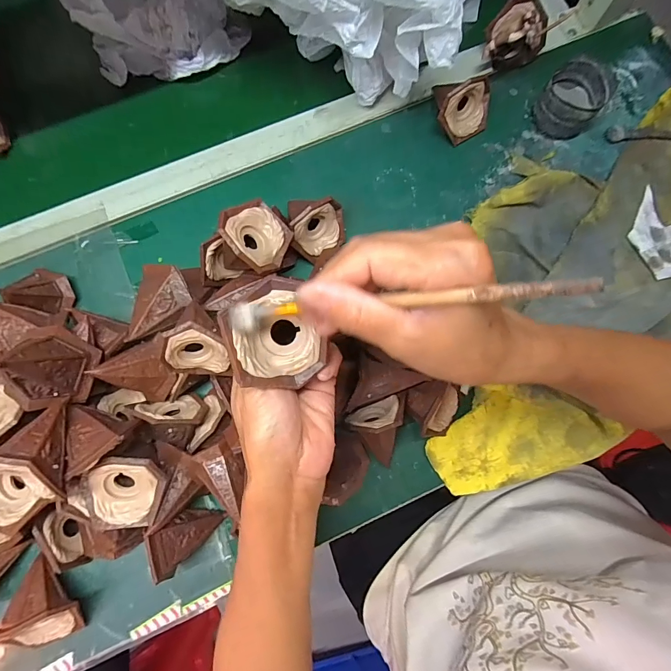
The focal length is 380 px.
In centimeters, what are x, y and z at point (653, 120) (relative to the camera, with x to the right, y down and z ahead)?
(39.2, -26.5, 47.0)

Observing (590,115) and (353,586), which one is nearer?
(590,115)

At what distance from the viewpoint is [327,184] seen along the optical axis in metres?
0.441

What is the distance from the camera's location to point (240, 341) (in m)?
0.217

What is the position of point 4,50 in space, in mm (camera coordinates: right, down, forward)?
(-489, -421, 562)

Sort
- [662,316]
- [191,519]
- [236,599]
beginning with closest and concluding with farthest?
[236,599]
[191,519]
[662,316]

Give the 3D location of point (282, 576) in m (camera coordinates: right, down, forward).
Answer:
(-0.036, 0.165, 0.260)

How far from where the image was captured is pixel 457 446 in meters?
0.380

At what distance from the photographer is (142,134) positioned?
1.470 ft

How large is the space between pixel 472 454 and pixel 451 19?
408mm

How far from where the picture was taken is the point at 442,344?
179mm

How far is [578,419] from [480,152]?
31.7 cm

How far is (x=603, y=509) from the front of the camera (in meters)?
0.409

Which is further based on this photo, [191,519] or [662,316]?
[662,316]

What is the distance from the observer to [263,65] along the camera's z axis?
1.561ft

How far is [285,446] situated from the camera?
0.752 feet

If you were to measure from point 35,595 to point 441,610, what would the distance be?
356 millimetres

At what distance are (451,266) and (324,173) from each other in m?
0.329

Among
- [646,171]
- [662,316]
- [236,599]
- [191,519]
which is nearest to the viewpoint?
[236,599]

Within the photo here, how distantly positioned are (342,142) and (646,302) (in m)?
0.374

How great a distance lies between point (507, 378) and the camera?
0.200 m

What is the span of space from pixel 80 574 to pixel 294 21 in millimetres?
592

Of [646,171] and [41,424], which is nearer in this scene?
[41,424]
